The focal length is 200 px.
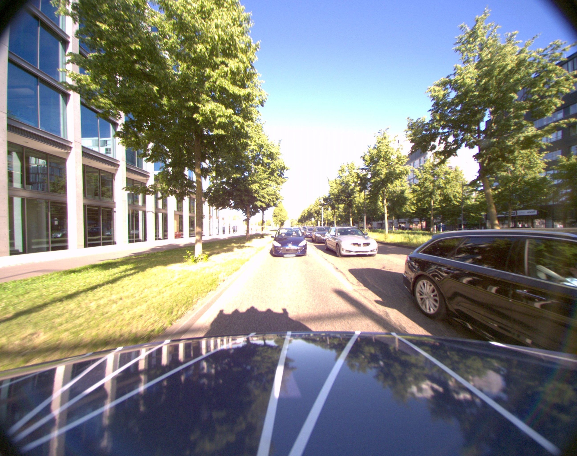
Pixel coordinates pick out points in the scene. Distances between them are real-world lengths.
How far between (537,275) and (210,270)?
756cm

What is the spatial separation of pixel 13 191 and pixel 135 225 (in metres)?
9.78

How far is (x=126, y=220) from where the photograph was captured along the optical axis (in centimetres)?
1757

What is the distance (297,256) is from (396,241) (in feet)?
32.3

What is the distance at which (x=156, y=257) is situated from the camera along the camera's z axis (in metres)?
10.6

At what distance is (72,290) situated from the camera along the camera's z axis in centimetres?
521

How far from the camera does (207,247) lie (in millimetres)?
15857

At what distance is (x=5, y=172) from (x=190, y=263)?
11.5 meters

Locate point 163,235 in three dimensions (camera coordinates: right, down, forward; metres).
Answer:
(-17.93, 0.78, 28.74)

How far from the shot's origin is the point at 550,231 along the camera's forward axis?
35012 millimetres

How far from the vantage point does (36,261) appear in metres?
9.81

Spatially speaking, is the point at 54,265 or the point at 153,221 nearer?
the point at 54,265

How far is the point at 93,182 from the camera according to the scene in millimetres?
29315

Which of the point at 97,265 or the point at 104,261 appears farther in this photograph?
the point at 104,261

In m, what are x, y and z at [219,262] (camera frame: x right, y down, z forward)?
(-3.19, 1.45, 9.21)

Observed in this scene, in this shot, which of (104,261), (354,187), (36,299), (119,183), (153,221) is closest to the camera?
(36,299)

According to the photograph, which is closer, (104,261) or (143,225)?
(104,261)

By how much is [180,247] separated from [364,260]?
14.3 m

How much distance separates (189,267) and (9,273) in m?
6.66

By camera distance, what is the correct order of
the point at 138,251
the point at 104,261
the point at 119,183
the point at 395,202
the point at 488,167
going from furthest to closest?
the point at 395,202 → the point at 119,183 → the point at 138,251 → the point at 104,261 → the point at 488,167

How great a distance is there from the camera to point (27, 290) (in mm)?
5757

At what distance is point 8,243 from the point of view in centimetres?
1035

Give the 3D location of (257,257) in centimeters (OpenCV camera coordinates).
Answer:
(-165, 140, 1022)
